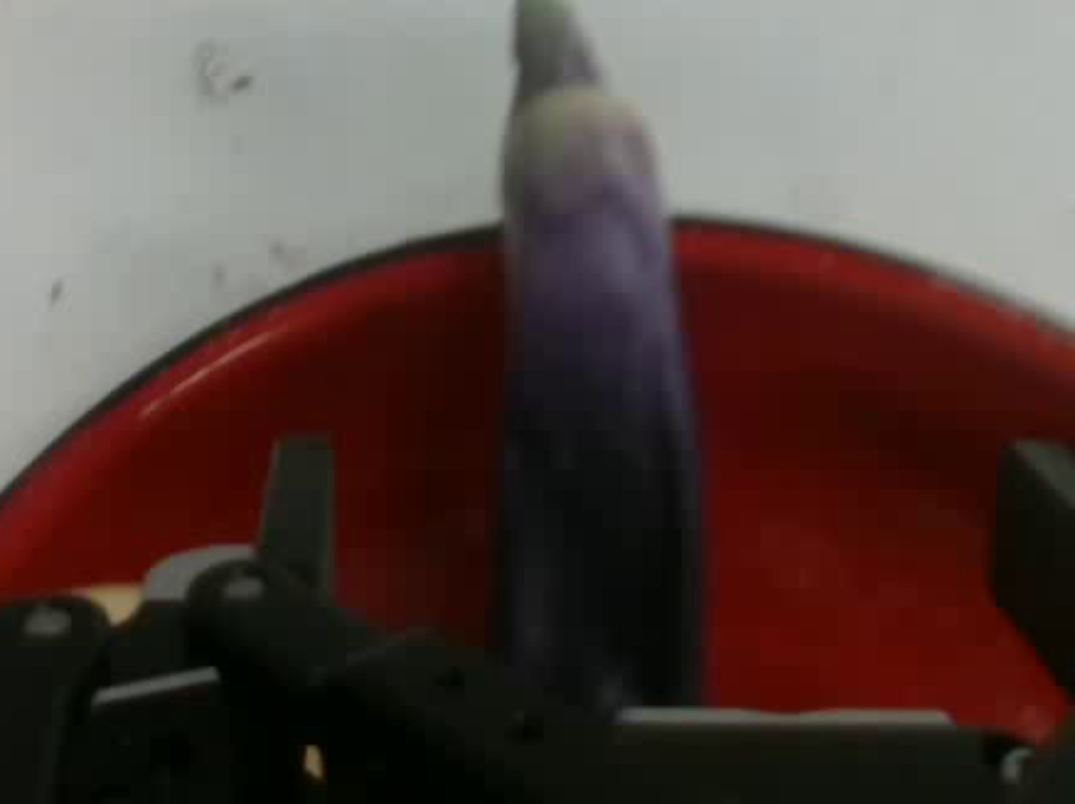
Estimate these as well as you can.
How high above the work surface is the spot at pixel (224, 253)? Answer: ~0 mm
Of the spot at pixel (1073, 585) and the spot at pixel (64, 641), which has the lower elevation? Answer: the spot at pixel (1073, 585)
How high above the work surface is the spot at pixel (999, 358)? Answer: ~32 mm
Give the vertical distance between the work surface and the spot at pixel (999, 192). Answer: ~0 mm
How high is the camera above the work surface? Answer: ~251 mm
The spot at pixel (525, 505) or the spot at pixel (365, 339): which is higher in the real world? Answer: the spot at pixel (525, 505)
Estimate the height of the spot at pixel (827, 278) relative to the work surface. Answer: ~34 mm
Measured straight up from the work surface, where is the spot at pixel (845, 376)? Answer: ~20 mm
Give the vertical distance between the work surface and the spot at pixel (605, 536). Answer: ~52 mm
